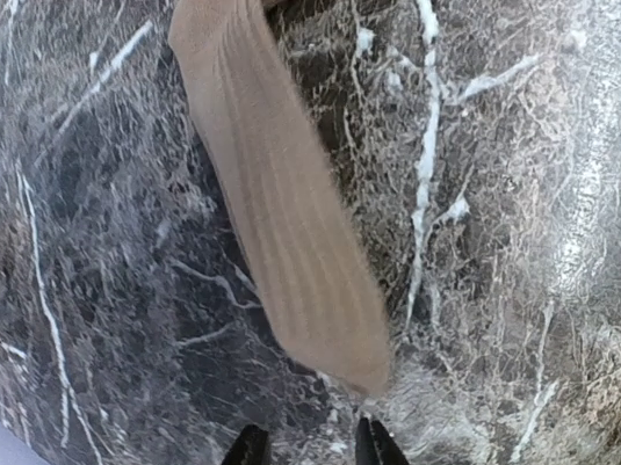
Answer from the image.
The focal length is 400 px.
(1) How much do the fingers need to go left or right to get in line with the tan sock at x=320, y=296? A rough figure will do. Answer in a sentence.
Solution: The lateral shift required before the jaws line up with the tan sock at x=320, y=296 is 3 millimetres to the right.
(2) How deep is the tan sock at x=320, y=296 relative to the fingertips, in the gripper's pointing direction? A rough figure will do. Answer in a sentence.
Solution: Depth-wise, along the approach, the tan sock at x=320, y=296 lies in front of the fingers by 67 millimetres.
